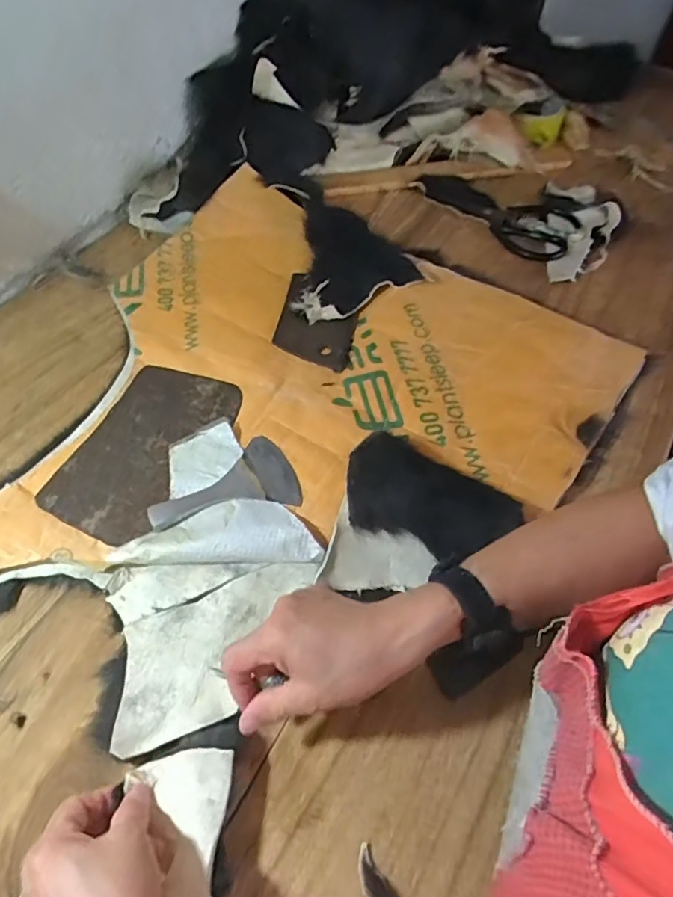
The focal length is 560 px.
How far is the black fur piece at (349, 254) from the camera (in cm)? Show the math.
Edge pixels: (307, 277), (423, 277)
True size across the view ≈ 15.1 cm
Apparent size = 423 − 307 = 116 px
Depth = focal length × true size / apparent size = 560 × 15.1 / 116 = 72.9 cm
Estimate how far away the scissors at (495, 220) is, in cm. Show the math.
Edge pixels: (425, 174), (556, 259)
True size across the view ≈ 23.0 cm
Apparent size = √((556 − 425)² + (259 − 174)²) = 156 px
Depth = focal length × true size / apparent size = 560 × 23.0 / 156 = 82.6 cm
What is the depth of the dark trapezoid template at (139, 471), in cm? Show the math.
Edge pixels: (200, 377), (81, 531)
True size across the view ≈ 19.8 cm
Apparent size = √((200 − 81)² + (531 − 377)²) = 195 px
Depth = focal length × true size / apparent size = 560 × 19.8 / 195 = 56.9 cm
